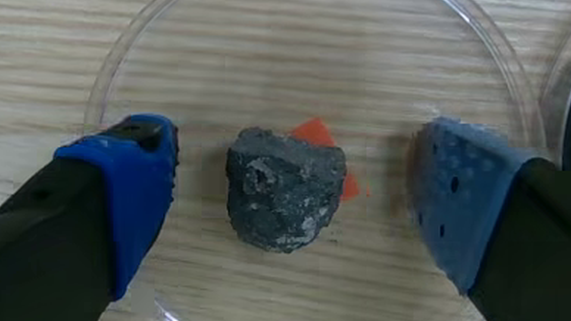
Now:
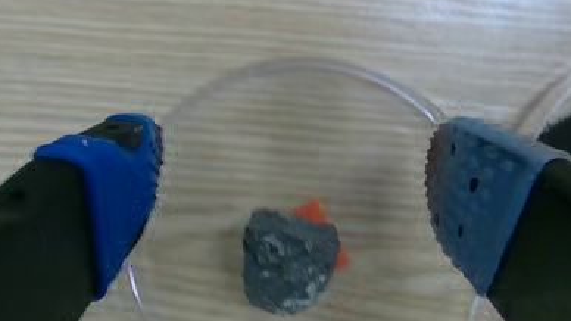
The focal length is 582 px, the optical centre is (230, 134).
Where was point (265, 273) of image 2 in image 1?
[252, 204]
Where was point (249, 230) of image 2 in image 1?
[233, 153]
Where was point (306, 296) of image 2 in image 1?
[302, 233]
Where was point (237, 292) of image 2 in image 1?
[225, 225]
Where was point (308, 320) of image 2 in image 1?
[307, 258]
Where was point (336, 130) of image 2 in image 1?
[346, 32]
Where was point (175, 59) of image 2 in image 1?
out of view
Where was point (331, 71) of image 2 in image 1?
out of view
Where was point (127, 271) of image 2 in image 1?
hidden
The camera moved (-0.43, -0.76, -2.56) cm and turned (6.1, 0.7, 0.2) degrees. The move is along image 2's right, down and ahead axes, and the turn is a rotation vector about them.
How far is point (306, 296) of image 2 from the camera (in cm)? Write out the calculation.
In image 1: (302, 233)
Lens distortion: small
Corrected for the turn = (302, 233) rotated by (-6.1, -0.7, -0.2) degrees = (297, 298)
Disparity in x = 297 − 306 = -9 px, too small to triangulate
Depth by eye ≈ 13.4 cm
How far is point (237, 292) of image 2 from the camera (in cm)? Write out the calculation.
In image 1: (225, 225)
Lens distortion: small
Corrected for the turn = (225, 225) rotated by (-6.1, -0.7, -0.2) degrees = (218, 290)
Disparity in x = 218 − 237 = -19 px
Pixels from centre = 218 − 230 = -12 px
Depth = (focal length × move right − pixels from centre × move ahead) / disparity = (582 × (-0.43) − (-12) × (-2.56)) / (-19) = (-250.26 − 30.72) / (-19) = -280.98 / (-19) = 14.8 cm
